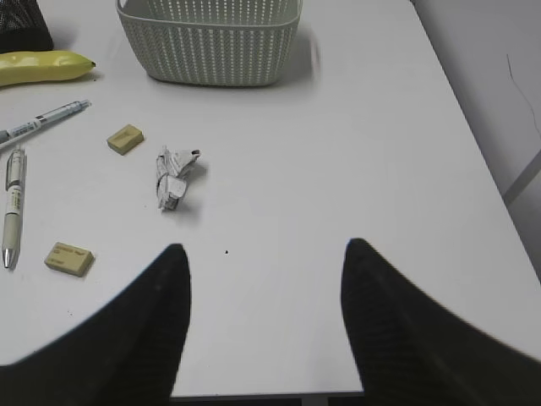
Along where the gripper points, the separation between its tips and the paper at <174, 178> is 26 cm.
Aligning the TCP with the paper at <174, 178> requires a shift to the left.
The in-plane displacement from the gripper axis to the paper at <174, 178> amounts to 8 cm left and 8 cm down.
